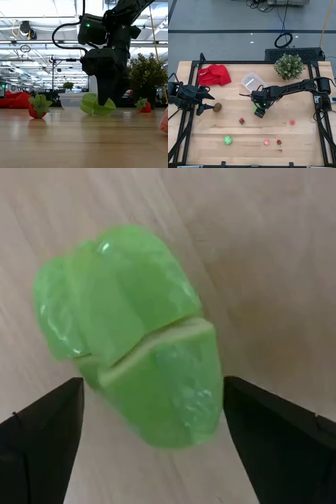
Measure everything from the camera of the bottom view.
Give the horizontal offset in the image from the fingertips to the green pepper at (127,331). left: 0.9 centimetres
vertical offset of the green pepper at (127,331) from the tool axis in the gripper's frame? up: 2.8 centimetres
